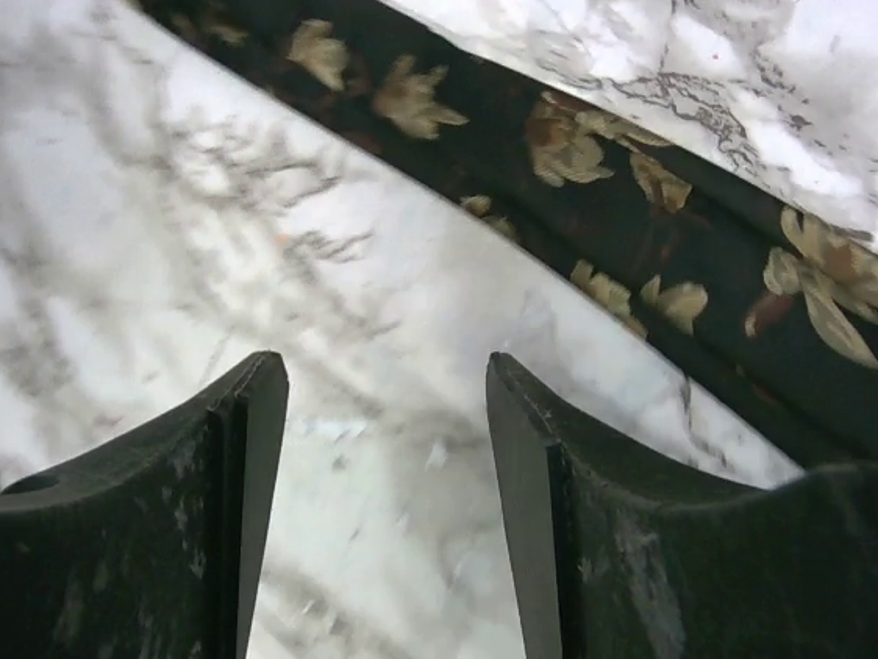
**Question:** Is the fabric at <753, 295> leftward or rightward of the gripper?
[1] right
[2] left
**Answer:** 1

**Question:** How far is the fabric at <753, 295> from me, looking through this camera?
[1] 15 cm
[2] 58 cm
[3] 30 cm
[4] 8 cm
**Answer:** 1

